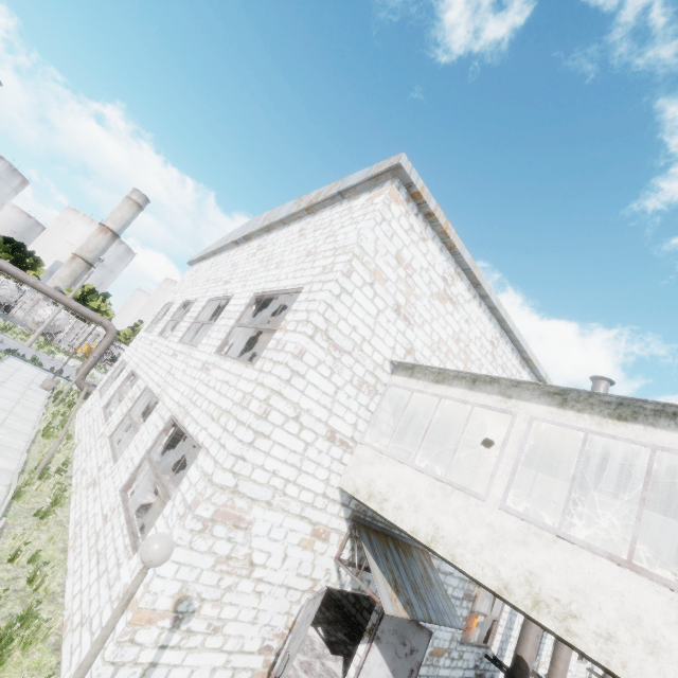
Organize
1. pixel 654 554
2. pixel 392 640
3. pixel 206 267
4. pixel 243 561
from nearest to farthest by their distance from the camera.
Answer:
pixel 243 561
pixel 392 640
pixel 206 267
pixel 654 554

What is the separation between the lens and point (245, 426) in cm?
600

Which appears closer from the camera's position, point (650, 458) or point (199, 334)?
point (650, 458)

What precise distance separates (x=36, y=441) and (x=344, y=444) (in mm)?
13380

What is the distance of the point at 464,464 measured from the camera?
10219mm

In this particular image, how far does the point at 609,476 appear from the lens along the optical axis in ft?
23.5

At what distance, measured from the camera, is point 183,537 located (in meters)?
5.44

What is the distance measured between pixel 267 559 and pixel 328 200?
884cm

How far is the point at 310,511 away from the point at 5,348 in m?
31.4

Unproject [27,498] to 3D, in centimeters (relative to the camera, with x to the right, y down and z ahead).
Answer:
(-840, 429, 912)

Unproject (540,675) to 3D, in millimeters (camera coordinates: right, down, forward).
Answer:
(8906, 14844, 14961)

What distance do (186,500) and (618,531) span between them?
27352mm

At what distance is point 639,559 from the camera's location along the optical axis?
787 inches

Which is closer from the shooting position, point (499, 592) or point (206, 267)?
point (499, 592)

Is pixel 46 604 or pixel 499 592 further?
pixel 46 604

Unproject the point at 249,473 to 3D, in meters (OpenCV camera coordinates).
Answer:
(-1.60, 2.39, 6.05)

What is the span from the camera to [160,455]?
19000 millimetres

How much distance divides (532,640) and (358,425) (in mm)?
10733

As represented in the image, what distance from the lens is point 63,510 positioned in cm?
980

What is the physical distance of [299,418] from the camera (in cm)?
661

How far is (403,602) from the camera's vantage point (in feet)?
21.8

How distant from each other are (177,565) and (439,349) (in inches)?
286

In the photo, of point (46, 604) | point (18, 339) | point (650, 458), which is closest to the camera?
point (650, 458)
